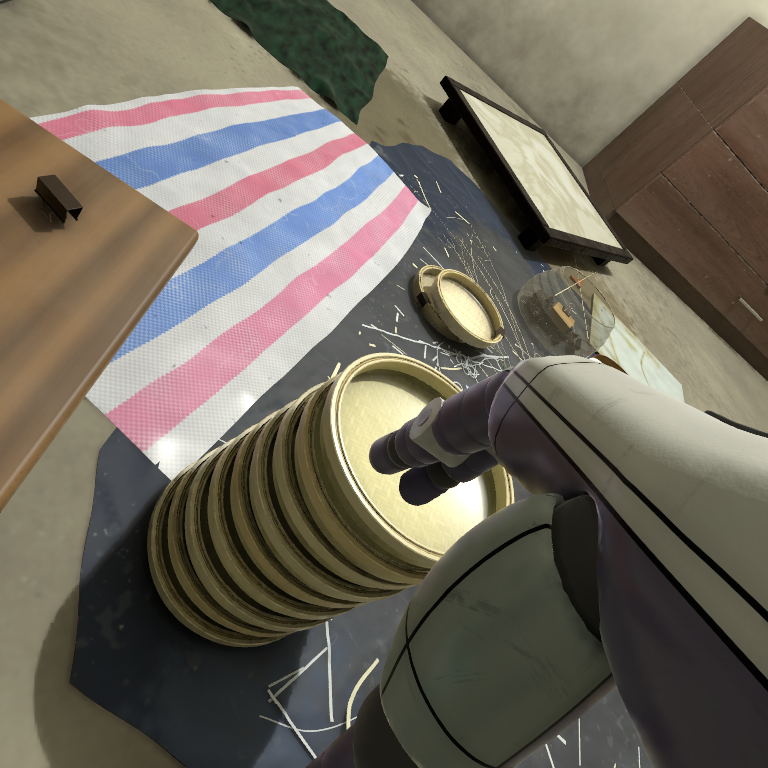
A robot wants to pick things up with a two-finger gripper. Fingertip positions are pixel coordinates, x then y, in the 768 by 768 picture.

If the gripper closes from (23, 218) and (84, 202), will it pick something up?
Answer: Yes

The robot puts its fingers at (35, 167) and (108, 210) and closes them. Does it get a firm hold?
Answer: No

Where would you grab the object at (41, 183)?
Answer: [[14, 186], [91, 230]]

